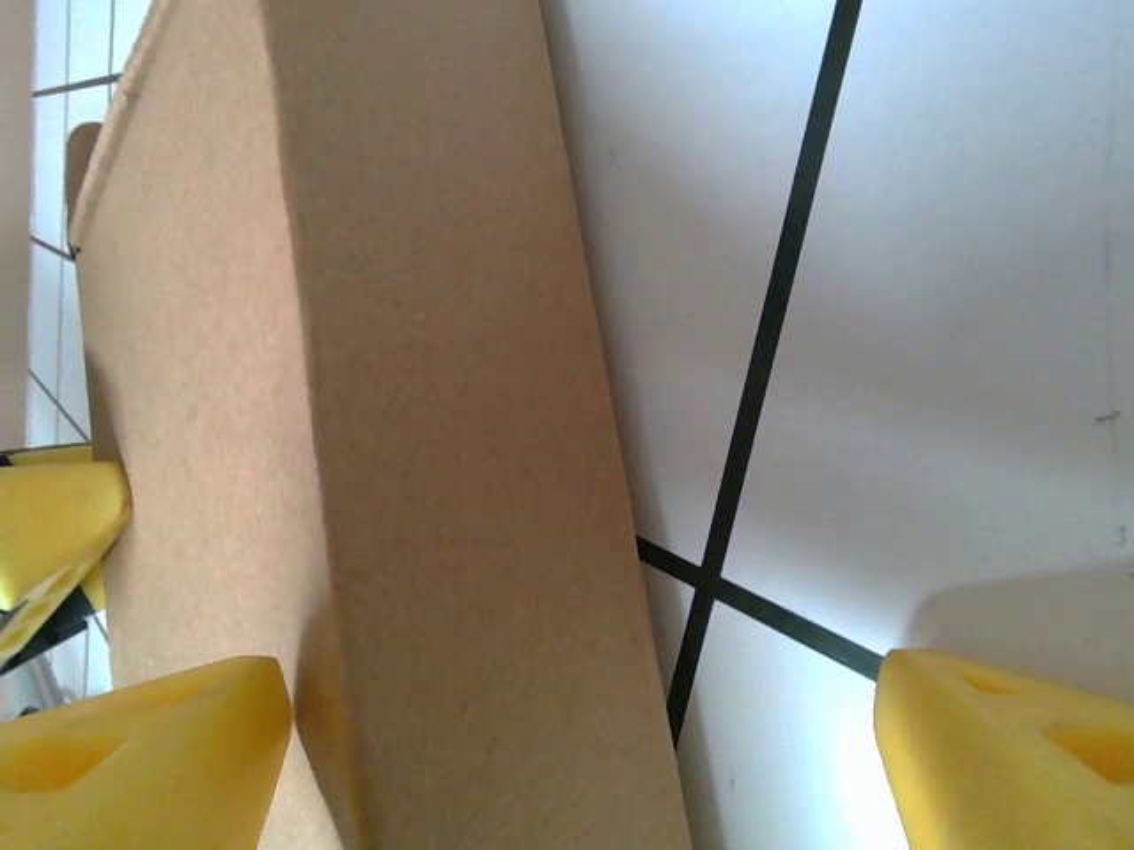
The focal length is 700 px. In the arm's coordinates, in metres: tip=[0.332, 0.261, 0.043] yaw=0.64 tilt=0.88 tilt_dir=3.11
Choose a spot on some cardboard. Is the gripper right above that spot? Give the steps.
Cardboard: pixel (351, 399)
Spot straight below the gripper: (717, 641)
Gap right in the picture ~ -0.021 m
Gap up in the picture ~ 0.039 m
Picture right, in the arm's axes = (cos(yaw), sin(yaw)) = (cos(0.64), sin(0.64)) = (0.802, 0.597)
Picture up, in the arm's axes = (-sin(yaw), cos(yaw)) = (-0.597, 0.802)
Move = gap right * picture right + gap up * picture up = -0.021 * (0.802, 0.597) + 0.039 * (-0.597, 0.802) = (-0.040, 0.019) m
Target = tip + move = (0.332, 0.261) + (-0.040, 0.019) = (0.292, 0.280) m
Distance to move = sqrt((-0.040)**2 + 0.019**2) = 0.044 m
Lined up (within 0.02 m)? 0.044 >= 0.02, so no
